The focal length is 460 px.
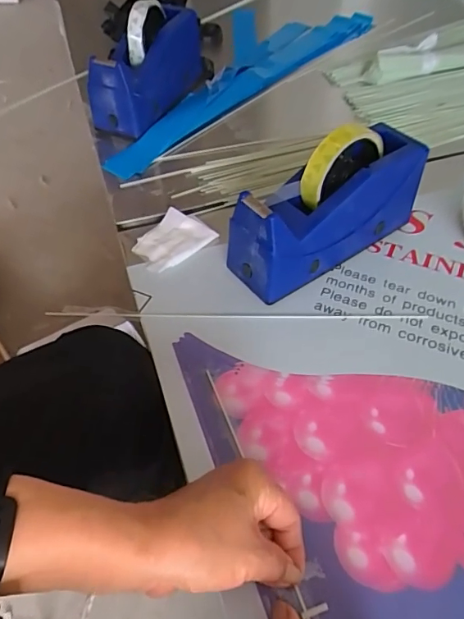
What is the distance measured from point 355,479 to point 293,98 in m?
0.552

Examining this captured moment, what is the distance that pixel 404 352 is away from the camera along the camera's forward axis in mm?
413

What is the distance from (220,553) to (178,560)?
23mm

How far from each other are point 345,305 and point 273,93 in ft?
1.317

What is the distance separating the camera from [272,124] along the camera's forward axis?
63.9cm

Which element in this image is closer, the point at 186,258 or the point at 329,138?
the point at 329,138

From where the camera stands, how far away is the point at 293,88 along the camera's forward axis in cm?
70.3

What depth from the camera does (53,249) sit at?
1140mm

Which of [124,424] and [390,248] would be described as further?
[390,248]

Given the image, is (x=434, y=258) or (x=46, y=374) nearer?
(x=46, y=374)

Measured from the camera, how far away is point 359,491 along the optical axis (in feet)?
1.110

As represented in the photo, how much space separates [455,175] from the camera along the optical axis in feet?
1.888

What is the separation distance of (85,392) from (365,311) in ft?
0.860

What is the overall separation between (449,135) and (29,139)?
129.2 centimetres

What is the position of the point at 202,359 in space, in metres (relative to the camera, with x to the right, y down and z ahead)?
(-0.026, 0.044, 0.409)

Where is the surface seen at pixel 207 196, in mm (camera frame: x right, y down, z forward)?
(-29, -133, 549)

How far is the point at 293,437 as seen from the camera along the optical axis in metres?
0.363

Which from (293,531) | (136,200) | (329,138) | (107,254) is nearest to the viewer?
(293,531)

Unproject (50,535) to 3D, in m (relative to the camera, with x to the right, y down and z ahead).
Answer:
(-0.087, 0.108, 0.222)

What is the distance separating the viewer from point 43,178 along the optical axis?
1.334 m

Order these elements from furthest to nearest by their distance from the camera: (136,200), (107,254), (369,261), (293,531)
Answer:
1. (107,254)
2. (136,200)
3. (369,261)
4. (293,531)

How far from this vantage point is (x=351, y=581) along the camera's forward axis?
0.993ft

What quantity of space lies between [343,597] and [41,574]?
7.39 inches
